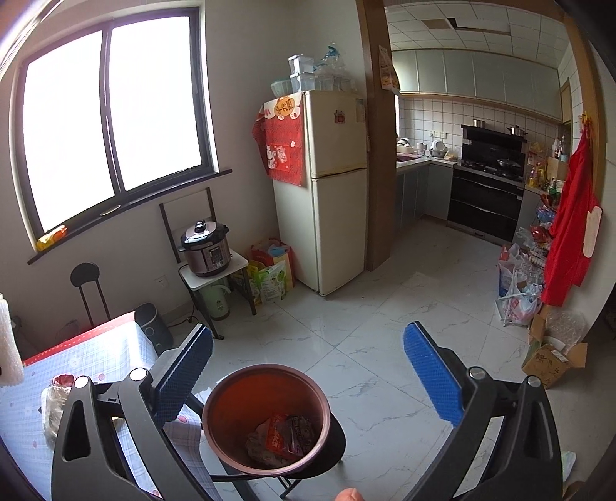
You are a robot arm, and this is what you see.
Which would the camera see as farther away: the point at (434, 187) or the point at (226, 428)?

the point at (434, 187)

Which would the camera see as farther away: the point at (369, 232) or the point at (343, 53)?

the point at (369, 232)

Which would the camera see as farther away: the point at (287, 122) or the point at (207, 147)?

the point at (207, 147)

If I'm looking through this camera, how far away is the point at (178, 127)?

128 centimetres

Measure the point at (226, 428) to the point at (434, 187), straight line.

300 centimetres

